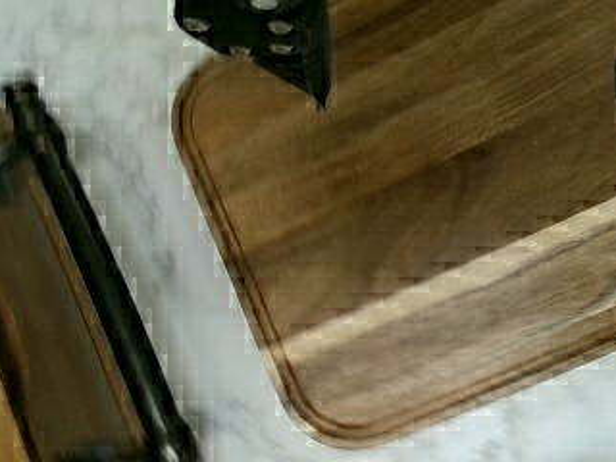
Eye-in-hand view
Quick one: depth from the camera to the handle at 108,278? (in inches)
14.5

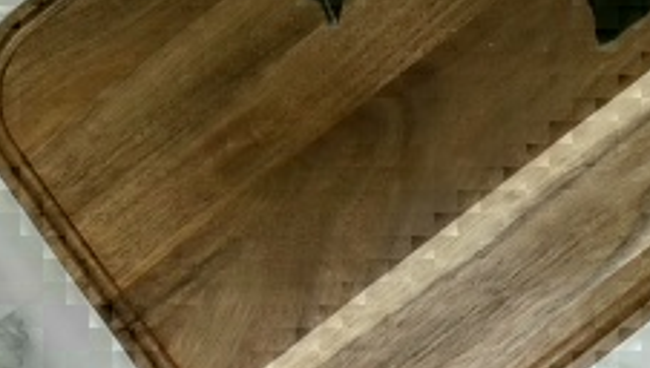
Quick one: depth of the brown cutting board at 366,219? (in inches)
16.8

